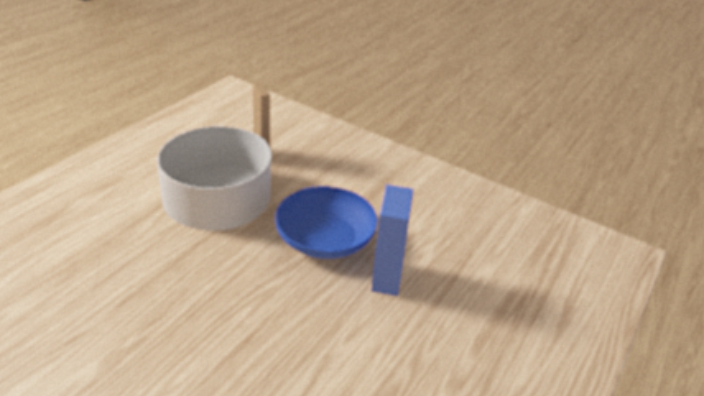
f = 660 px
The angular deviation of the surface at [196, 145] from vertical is 0°.
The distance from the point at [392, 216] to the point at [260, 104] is 9.0 inches.
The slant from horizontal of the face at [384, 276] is 90°.
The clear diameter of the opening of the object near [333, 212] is 3.7 inches.
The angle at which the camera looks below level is 38°.
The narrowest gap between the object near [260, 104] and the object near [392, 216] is 7.5 inches.
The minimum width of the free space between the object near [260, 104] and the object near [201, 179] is 0.7 inches.
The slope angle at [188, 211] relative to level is 89°.
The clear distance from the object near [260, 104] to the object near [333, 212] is 3.5 inches.
